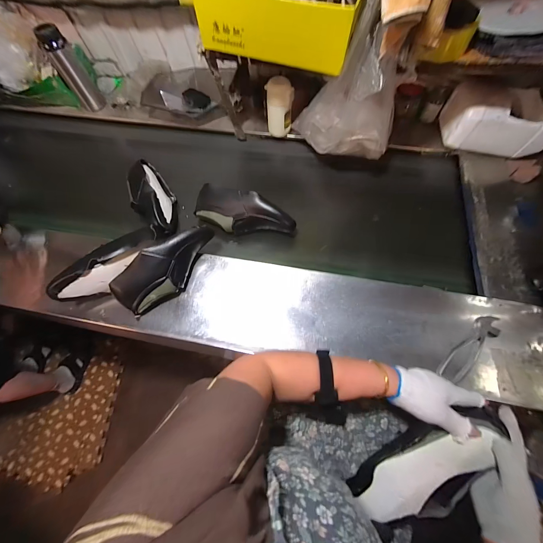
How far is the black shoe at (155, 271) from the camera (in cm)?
60.6
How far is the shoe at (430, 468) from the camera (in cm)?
41.5
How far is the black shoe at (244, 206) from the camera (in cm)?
70.3
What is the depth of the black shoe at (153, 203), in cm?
74.6
